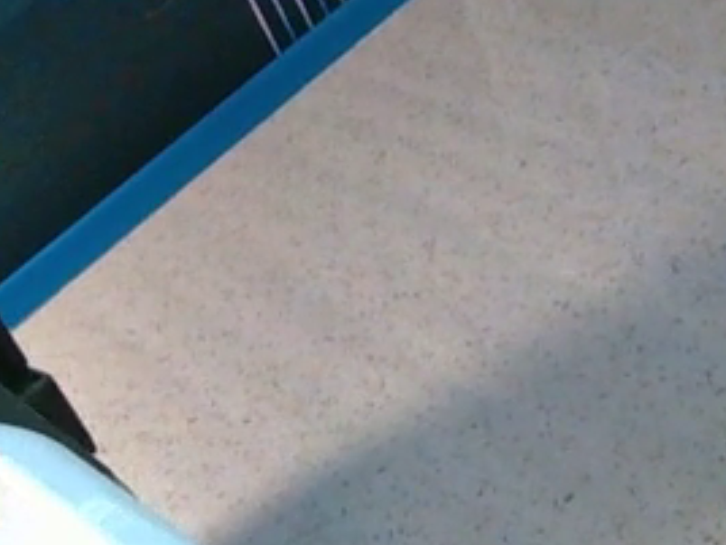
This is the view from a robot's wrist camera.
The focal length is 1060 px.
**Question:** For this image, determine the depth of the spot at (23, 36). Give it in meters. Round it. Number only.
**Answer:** 0.72

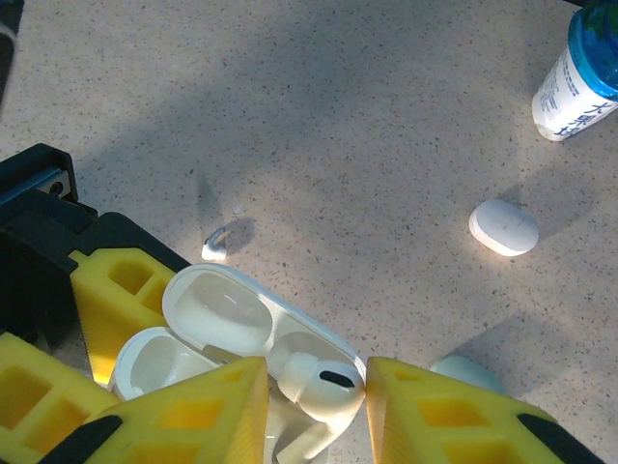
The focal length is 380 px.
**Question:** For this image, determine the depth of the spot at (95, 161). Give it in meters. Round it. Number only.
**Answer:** 0.39

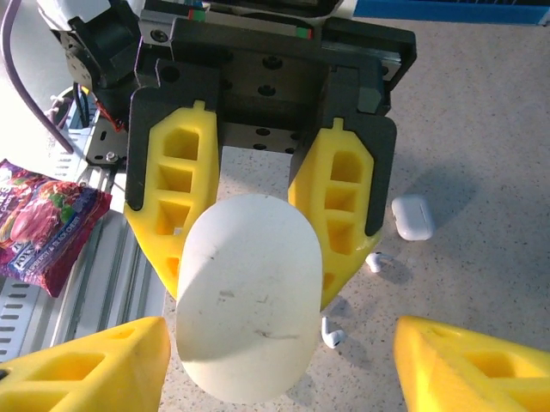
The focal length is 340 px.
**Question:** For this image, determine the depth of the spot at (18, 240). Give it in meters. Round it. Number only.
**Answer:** 0.35

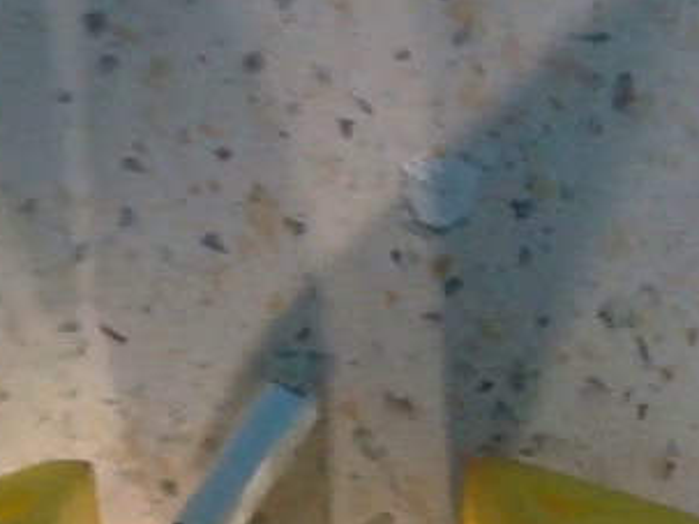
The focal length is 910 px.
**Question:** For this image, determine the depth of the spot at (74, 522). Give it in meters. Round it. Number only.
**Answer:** 0.08

